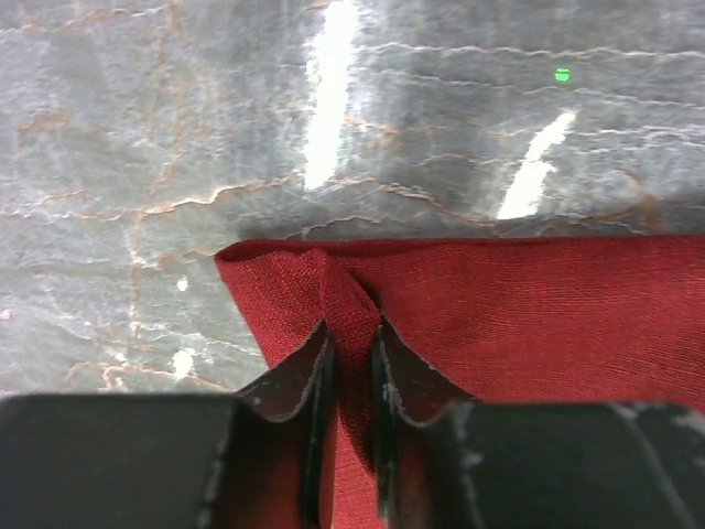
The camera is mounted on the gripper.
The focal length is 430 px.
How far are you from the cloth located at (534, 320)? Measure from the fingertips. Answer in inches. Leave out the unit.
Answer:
2.3
